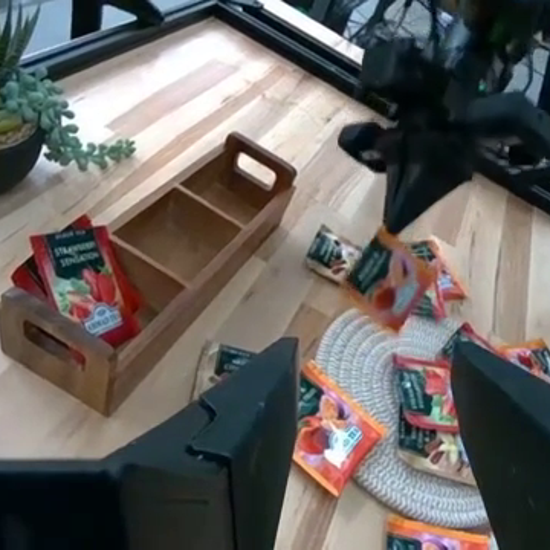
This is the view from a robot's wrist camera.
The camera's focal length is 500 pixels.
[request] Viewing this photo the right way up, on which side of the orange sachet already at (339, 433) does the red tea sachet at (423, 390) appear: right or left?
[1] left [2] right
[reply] 2
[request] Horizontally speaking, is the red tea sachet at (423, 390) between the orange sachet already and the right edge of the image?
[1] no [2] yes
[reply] 2
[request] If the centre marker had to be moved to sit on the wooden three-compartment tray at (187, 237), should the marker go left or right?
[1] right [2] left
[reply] 2
